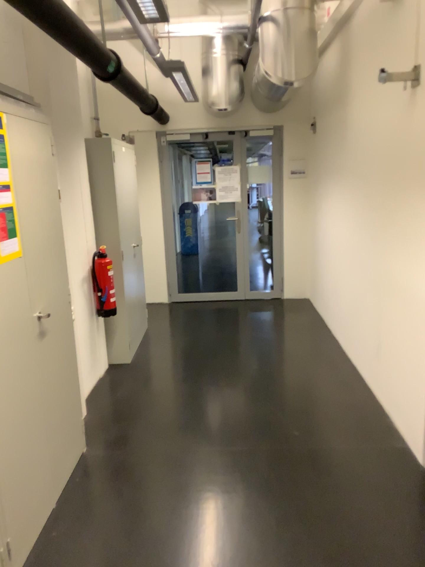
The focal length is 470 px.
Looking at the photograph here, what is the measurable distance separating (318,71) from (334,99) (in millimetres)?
603

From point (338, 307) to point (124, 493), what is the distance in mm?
2600

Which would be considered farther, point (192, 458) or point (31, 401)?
point (192, 458)

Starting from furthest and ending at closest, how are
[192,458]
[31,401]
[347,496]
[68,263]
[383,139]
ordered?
[68,263] → [383,139] → [192,458] → [347,496] → [31,401]

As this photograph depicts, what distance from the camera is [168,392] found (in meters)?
3.49

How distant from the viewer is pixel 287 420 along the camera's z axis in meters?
3.01

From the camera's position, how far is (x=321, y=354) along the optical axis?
410 cm

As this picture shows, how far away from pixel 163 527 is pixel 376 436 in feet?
4.54

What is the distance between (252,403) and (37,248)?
184cm

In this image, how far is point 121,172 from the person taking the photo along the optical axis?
392 centimetres

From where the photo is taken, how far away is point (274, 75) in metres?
3.79

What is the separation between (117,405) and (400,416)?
1872 mm

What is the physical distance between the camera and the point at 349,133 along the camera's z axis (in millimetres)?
3666

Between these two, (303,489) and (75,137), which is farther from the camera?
(75,137)

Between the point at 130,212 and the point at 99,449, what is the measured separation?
1.99 meters

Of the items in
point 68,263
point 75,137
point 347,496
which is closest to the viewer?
point 347,496

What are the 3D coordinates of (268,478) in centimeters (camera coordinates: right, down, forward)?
(29, 105, 245)

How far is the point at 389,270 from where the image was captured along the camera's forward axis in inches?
114

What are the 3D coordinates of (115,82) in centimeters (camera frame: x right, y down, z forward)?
(-59, -119, 286)

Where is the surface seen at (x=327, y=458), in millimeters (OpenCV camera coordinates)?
(643, 1004, 2596)

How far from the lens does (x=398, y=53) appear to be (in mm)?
2592

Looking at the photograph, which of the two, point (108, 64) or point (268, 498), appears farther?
point (108, 64)

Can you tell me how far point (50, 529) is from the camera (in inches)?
85.0
